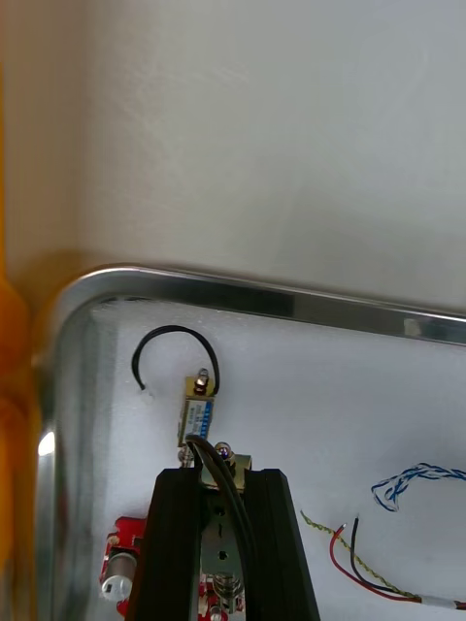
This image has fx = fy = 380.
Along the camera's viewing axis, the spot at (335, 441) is 7.9 in out.
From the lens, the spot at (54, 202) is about 6.1 in away.
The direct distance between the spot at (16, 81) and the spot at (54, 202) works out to 1.8 in.
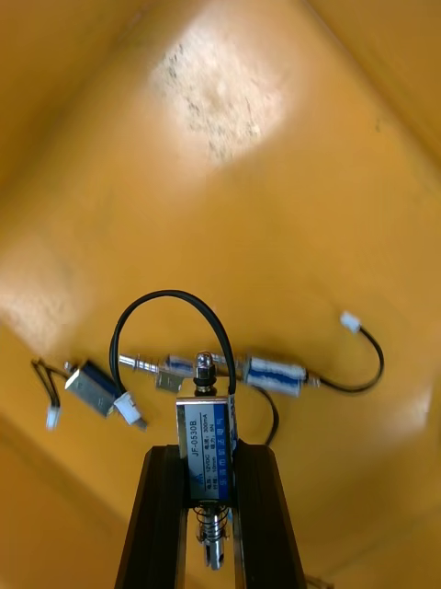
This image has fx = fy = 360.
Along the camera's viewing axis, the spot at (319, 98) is 6.4 in out.
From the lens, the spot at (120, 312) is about 7.8 in away.
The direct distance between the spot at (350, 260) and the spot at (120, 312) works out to 4.8 in.
